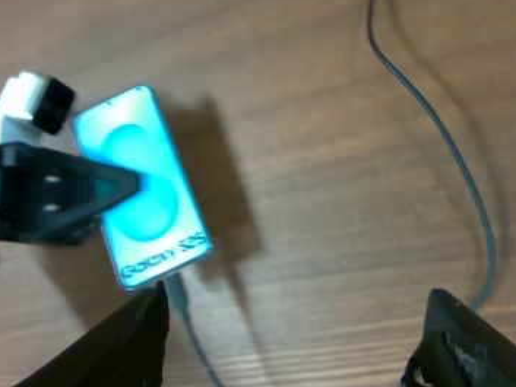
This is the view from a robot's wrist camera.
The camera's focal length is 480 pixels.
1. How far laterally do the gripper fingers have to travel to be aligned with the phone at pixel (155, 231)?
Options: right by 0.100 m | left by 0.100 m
left by 0.100 m
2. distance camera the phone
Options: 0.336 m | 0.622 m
0.336 m
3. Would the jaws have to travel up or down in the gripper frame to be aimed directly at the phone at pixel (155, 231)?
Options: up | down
down
